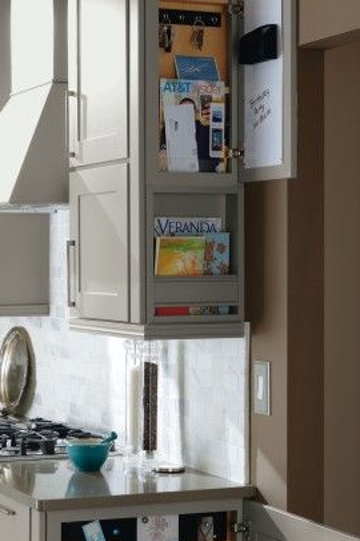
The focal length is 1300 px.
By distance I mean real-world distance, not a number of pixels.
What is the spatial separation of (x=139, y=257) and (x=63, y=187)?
601 millimetres

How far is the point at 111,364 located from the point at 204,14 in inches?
51.7

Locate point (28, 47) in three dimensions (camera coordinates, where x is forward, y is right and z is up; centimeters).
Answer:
(420, -49, 71)

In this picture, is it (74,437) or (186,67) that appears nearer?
(186,67)

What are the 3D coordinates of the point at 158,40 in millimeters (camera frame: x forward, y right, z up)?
(3392, -58, 590)

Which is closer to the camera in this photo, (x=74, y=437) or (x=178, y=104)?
(x=178, y=104)

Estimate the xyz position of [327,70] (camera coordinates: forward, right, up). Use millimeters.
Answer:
(3357, 371, 505)

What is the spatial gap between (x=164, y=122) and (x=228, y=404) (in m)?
0.77

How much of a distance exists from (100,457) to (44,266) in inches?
51.5

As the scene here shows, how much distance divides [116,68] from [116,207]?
37 cm

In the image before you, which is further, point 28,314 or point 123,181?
point 28,314

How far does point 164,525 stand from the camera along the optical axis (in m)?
3.34

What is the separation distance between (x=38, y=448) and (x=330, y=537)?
1.19 m

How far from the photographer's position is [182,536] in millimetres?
3369

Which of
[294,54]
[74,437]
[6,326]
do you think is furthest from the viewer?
[6,326]

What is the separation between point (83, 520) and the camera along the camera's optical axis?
3242 millimetres

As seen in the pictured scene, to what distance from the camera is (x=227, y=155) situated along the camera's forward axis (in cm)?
345

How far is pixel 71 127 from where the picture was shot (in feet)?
12.5

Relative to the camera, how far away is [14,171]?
3881mm

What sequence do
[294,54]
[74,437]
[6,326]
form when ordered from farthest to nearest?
1. [6,326]
2. [74,437]
3. [294,54]

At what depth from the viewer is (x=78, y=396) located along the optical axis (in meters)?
4.51

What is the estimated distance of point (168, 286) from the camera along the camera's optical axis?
11.2 feet

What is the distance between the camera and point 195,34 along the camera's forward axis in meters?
3.44
